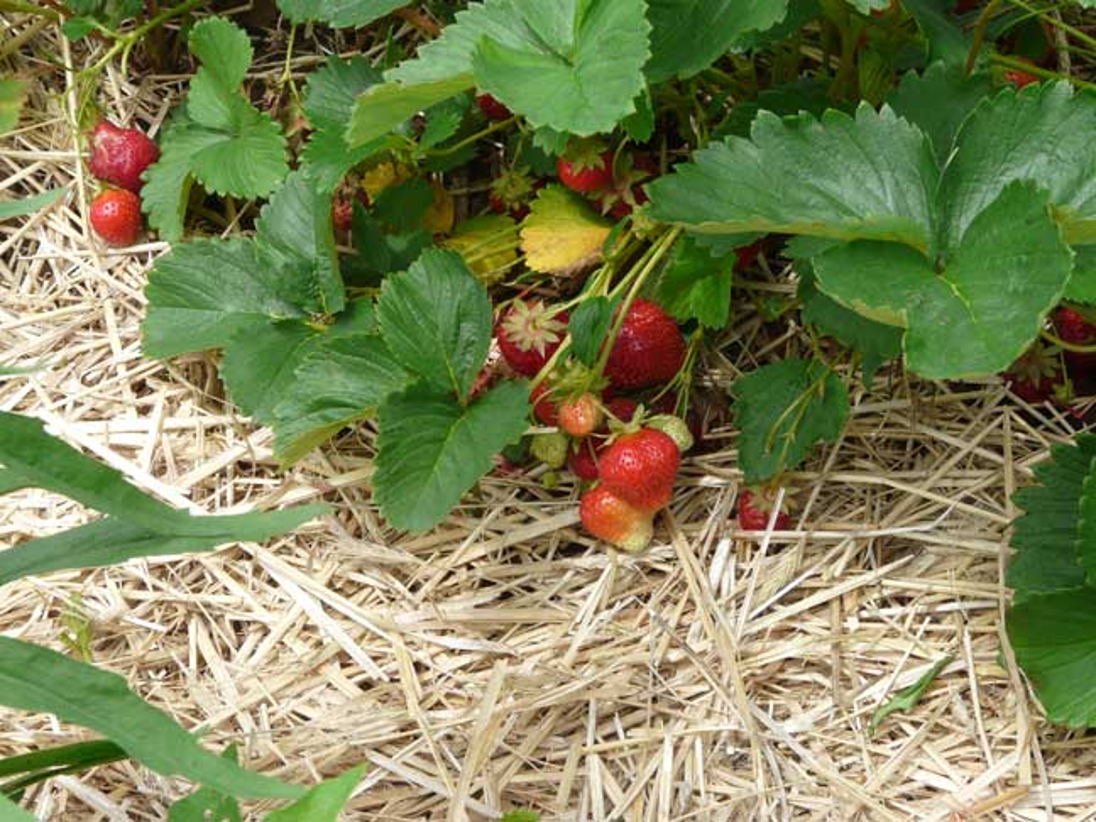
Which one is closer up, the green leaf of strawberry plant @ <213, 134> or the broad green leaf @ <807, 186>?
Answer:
the broad green leaf
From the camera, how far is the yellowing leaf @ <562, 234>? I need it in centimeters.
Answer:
Approximately 78.8 cm.
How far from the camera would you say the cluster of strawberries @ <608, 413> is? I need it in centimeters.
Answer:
Close to 75.6 cm.
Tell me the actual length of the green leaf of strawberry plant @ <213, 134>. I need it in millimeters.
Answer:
That's around 91 mm.
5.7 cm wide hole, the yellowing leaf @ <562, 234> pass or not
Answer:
yes
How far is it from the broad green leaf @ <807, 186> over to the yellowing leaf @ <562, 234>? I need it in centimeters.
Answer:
Roughly 14.1 cm in a straight line.
